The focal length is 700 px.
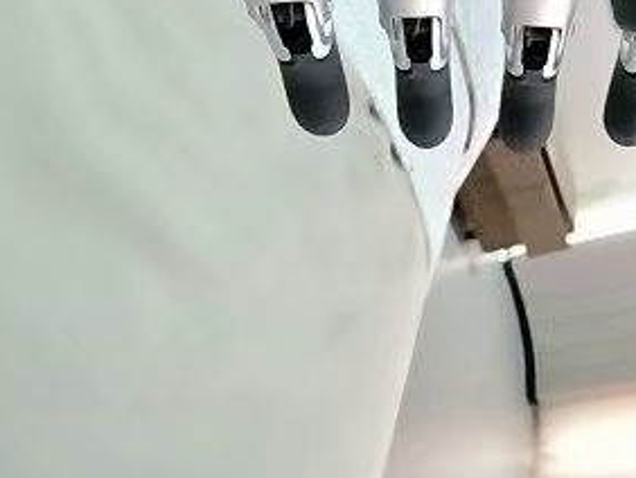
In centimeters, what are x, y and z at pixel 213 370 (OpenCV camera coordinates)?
(-5.2, 7.0, 38.4)

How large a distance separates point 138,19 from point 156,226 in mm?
102

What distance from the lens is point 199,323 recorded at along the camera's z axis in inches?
15.03

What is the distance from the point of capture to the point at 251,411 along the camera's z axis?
40.2cm

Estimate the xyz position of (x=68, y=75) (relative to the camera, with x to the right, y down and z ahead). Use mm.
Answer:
(-106, -72, 347)

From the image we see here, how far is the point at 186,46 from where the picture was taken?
39.1cm

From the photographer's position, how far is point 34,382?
0.312 m

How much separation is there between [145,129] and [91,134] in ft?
0.094

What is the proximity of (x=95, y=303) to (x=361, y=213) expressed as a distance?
24.7 centimetres

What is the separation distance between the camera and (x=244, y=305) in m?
0.408

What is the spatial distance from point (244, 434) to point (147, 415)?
6.4 cm

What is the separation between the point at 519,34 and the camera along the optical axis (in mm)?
150

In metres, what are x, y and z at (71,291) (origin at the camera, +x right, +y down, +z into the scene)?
(-0.103, 0.024, 0.330)

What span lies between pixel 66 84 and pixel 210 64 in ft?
0.265

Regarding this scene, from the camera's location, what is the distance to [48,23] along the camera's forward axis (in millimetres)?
343

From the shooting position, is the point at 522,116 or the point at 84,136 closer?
the point at 522,116

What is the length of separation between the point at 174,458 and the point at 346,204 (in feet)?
0.745

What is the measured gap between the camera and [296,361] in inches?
17.23

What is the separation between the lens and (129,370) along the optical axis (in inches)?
13.60
